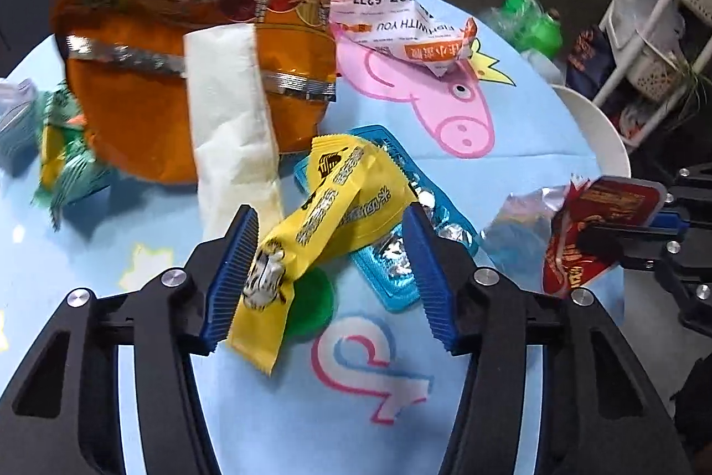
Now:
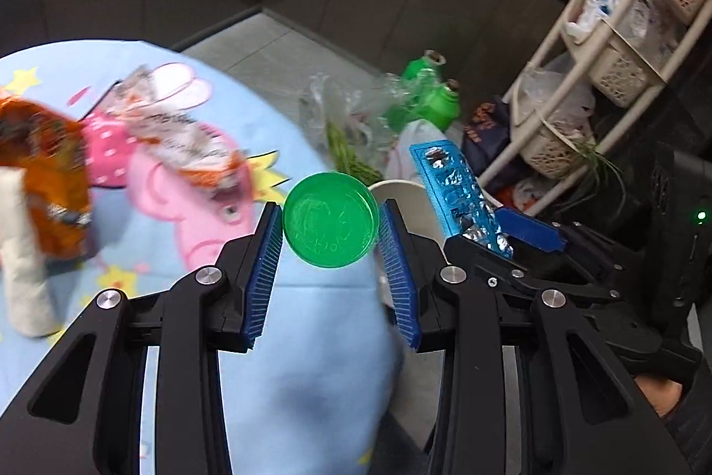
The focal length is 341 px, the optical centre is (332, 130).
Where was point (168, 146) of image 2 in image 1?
[385, 27]
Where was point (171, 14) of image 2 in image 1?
out of view
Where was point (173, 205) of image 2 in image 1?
[401, 88]
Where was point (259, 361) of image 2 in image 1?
hidden
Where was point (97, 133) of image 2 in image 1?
hidden
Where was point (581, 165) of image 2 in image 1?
[680, 85]
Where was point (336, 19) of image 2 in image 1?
out of view
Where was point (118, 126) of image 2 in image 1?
hidden
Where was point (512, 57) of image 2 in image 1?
out of view
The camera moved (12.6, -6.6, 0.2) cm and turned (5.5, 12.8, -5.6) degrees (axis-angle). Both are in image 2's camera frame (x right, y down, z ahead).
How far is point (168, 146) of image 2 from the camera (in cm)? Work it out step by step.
Match in image 1: (385, 27)
Lens distortion: too large to triangulate
Estimated depth ≈ 26.2 cm
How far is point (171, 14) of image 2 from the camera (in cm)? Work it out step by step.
Match in image 1: out of view, so can't triangulate
Estimated depth ≈ 103.2 cm
